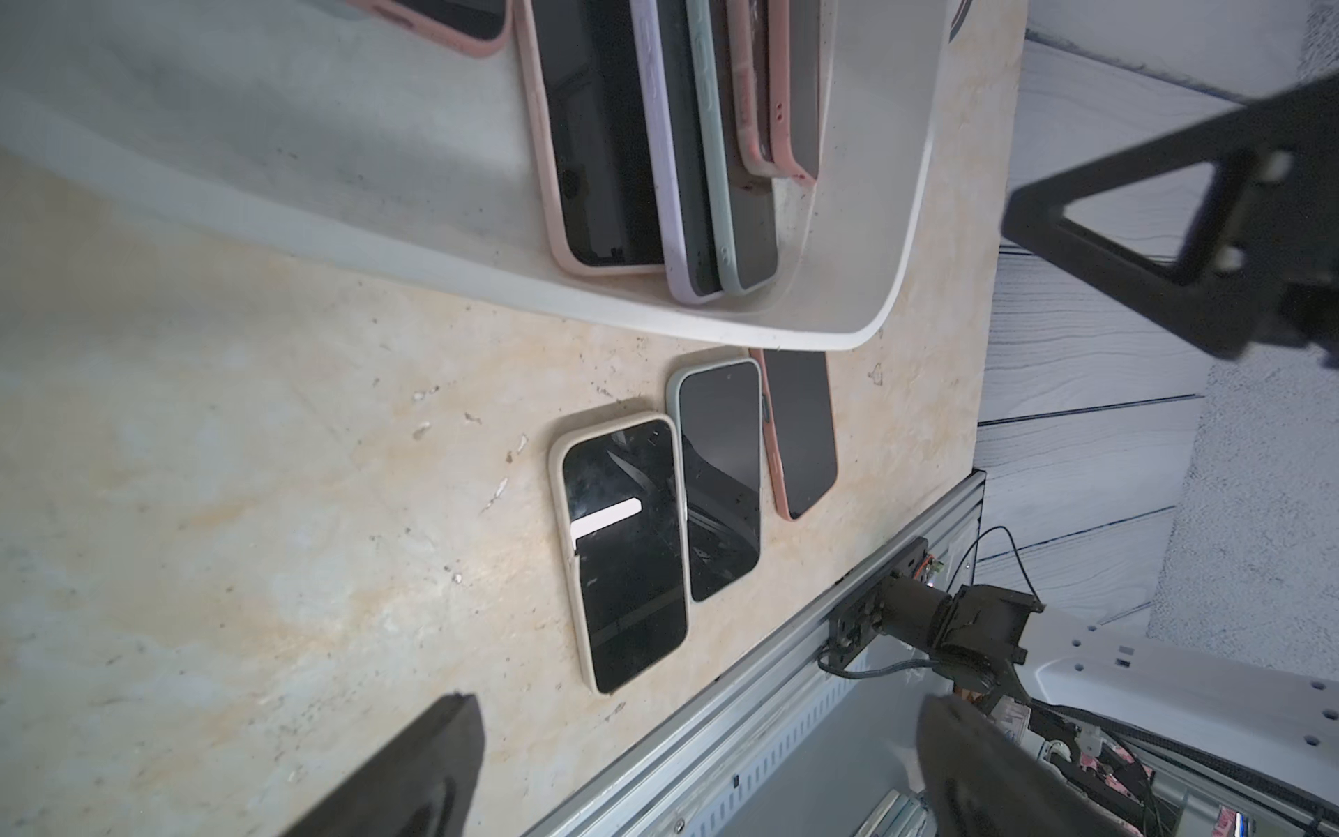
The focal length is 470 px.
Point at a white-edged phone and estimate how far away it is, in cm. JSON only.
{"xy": [616, 475], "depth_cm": 25.0}
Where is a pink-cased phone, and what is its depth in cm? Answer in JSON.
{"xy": [443, 30], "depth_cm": 15.6}
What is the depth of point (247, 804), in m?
0.176
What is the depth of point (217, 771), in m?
0.168
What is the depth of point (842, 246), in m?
0.284
